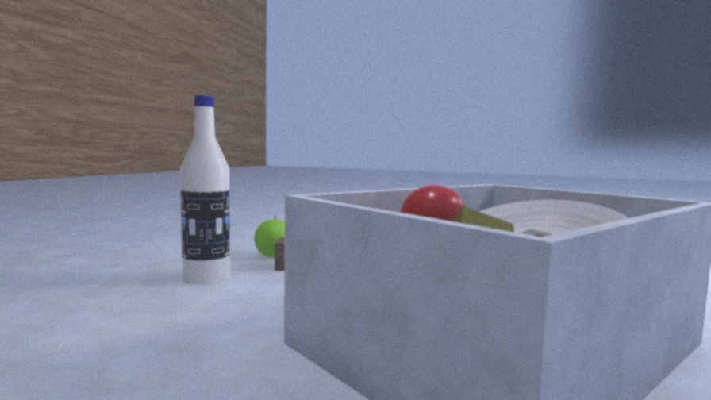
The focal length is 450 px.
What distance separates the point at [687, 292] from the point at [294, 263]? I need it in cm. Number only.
41.9
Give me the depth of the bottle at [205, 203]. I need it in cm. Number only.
70.2
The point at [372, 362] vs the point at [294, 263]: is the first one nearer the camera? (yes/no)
yes
